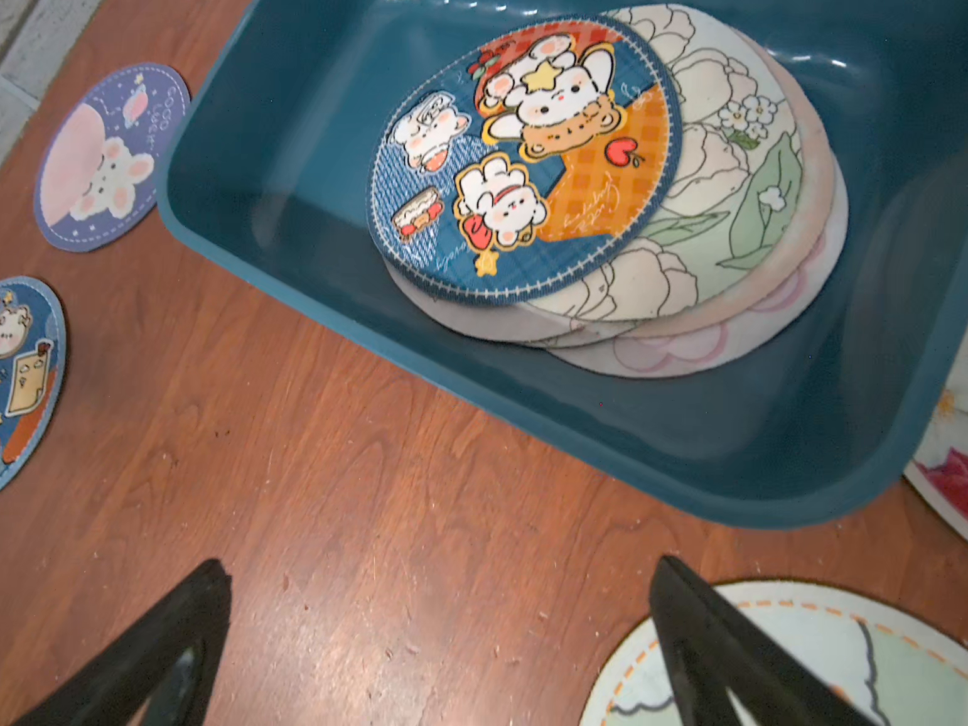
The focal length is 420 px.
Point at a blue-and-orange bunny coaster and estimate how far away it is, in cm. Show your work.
Position in the image: (521, 159)
Opposite edges: (379, 248), (668, 80)
Size in the image = sqrt((668 - 379)**2 + (248 - 80)**2) = 334 px
True size ~ 17.8 cm
Distance from the camera = focal length * true size / size in the image = 420 * 17.8 / 334 = 22.4 cm
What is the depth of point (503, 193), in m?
0.233
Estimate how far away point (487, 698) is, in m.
0.199
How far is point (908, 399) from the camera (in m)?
0.123
